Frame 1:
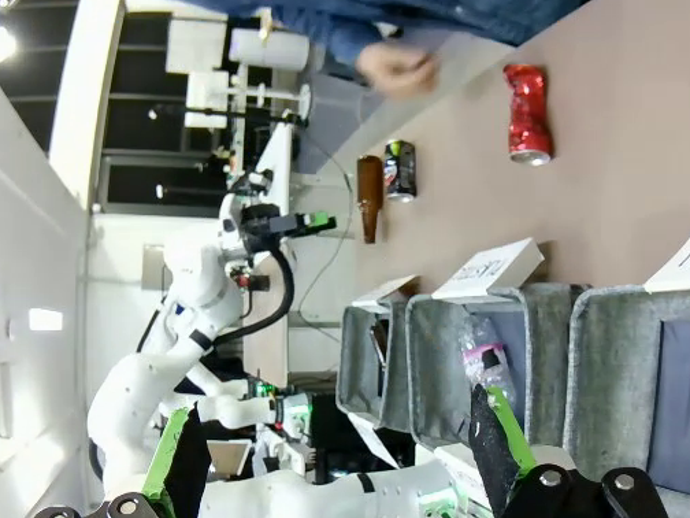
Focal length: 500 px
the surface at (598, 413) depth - 418 millimetres
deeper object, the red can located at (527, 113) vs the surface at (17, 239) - the surface at (17, 239)
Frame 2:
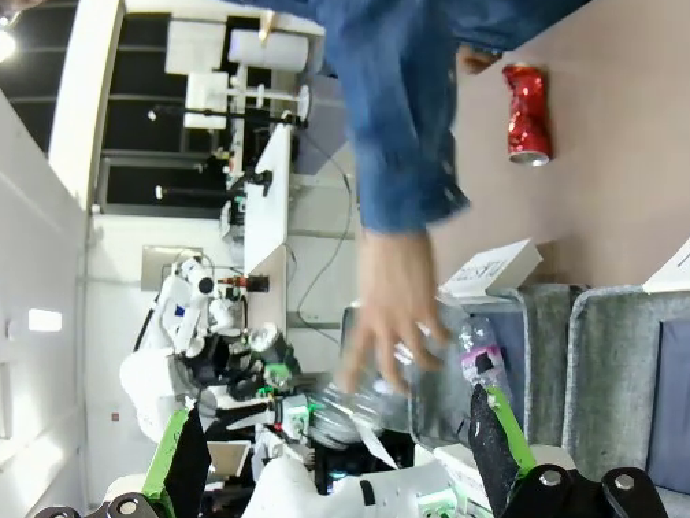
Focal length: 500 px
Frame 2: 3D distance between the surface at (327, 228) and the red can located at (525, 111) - 1922 millimetres
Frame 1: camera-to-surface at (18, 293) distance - 3174 millimetres
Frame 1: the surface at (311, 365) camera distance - 2786 millimetres
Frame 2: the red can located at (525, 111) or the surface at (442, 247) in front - the red can located at (525, 111)
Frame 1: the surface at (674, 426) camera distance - 378 millimetres
